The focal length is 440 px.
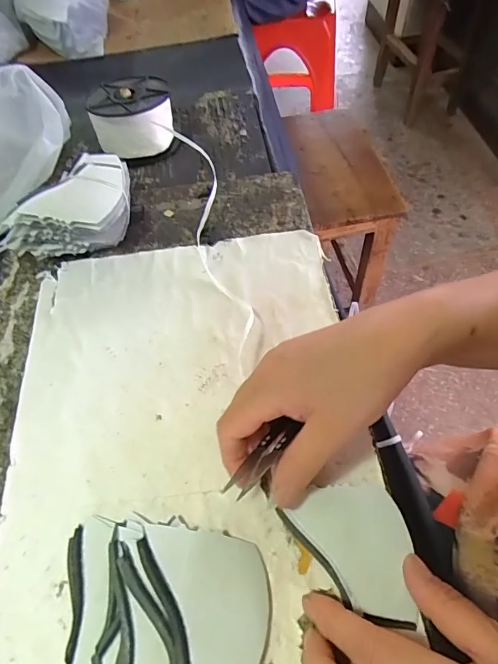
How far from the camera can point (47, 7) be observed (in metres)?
0.619

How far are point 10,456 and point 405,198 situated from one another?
1527 mm

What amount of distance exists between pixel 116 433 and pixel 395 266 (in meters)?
1.198

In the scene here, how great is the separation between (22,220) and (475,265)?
130.3 cm

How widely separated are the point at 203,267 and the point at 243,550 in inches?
9.22

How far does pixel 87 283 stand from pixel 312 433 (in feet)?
0.846

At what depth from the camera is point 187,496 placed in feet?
0.946

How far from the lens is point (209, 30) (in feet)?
2.251

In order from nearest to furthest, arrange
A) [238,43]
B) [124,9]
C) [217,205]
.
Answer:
[217,205], [238,43], [124,9]

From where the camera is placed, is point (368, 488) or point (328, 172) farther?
point (328, 172)

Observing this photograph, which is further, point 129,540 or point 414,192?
point 414,192

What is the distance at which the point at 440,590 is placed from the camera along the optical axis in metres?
0.235

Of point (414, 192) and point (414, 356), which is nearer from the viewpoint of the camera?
point (414, 356)

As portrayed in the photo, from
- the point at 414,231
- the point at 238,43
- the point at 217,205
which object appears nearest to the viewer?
the point at 217,205

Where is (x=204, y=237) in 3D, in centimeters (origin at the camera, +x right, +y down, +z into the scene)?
(-4.3, -9.1, 41.9)

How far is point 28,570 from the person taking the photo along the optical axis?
0.885ft

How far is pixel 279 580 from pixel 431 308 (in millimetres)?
183

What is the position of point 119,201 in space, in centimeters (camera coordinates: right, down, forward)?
(-11.7, -11.8, 39.3)

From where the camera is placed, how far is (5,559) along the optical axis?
274 mm

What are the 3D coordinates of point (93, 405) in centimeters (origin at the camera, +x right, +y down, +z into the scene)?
(-11.8, 5.6, 33.0)

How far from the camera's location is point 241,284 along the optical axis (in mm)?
383

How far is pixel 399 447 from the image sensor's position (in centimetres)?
41.1

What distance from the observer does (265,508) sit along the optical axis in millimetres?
281
